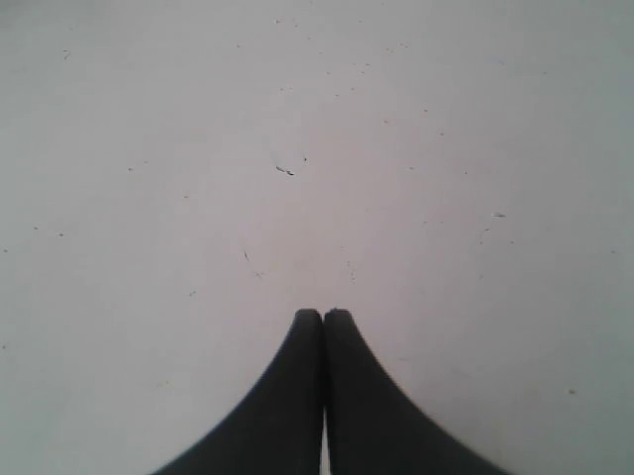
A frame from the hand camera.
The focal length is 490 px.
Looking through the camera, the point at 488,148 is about 32.0 centimeters away.
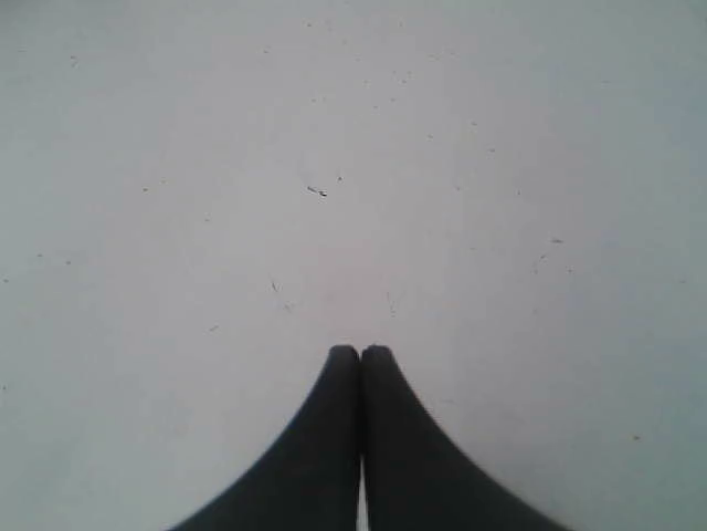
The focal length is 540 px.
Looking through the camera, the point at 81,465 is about 22.5 centimeters away.
